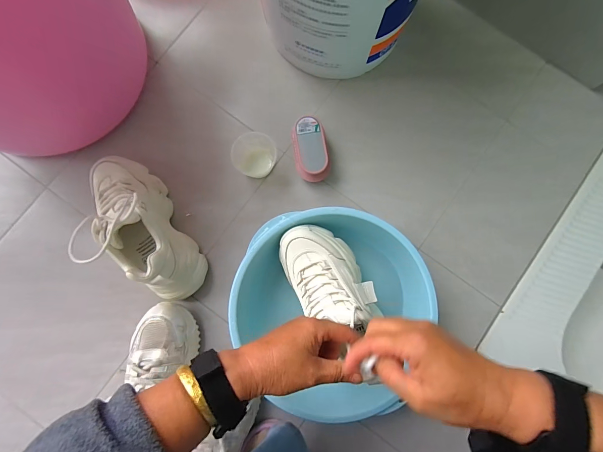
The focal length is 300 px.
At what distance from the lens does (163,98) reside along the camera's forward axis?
58.8cm

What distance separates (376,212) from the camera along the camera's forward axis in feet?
1.837

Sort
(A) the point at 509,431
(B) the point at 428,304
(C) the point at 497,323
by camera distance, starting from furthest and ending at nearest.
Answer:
(C) the point at 497,323, (B) the point at 428,304, (A) the point at 509,431

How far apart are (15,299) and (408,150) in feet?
2.418

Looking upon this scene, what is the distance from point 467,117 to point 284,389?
55.6 cm

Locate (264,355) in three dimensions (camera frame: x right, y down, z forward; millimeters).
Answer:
(-33, 115, 273)

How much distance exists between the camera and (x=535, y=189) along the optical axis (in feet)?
1.783

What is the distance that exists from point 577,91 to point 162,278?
0.804 meters

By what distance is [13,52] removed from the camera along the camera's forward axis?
412 millimetres

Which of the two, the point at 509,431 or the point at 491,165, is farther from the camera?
the point at 491,165

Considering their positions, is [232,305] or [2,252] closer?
[232,305]

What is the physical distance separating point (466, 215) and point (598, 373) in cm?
44.3

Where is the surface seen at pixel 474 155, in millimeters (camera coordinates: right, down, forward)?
(323, -132, 554)

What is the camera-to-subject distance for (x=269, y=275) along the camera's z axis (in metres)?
0.478

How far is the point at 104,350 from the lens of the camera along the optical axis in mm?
514

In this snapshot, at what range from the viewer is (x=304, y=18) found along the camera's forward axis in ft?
1.468

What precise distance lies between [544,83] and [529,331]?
46.6 centimetres

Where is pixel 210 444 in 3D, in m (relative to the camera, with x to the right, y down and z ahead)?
(-0.122, 0.292, 0.413)

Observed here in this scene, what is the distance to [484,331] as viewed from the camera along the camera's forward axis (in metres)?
0.520

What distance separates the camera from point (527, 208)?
54.3 cm

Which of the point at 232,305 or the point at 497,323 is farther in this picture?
the point at 497,323

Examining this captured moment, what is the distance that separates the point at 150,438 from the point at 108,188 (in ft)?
1.246

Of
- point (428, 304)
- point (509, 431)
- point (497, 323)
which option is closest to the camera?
point (509, 431)
